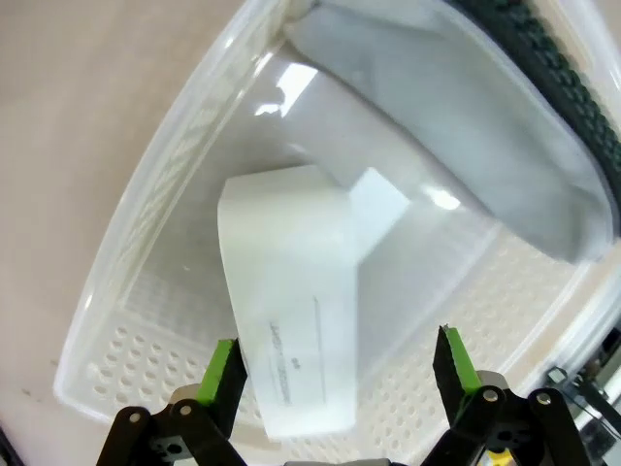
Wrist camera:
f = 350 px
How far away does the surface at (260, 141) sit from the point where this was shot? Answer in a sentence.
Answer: The surface at (260, 141) lies at roughly 174 millimetres from the camera.
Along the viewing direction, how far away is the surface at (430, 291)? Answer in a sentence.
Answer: From the viewpoint of this photo, the surface at (430, 291) is 236 millimetres away.
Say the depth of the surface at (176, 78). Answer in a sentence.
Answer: The surface at (176, 78) appears at a camera distance of 154 millimetres.
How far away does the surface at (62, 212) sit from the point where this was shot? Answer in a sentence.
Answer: Relative to the camera, the surface at (62, 212) sits at a depth of 165 millimetres.
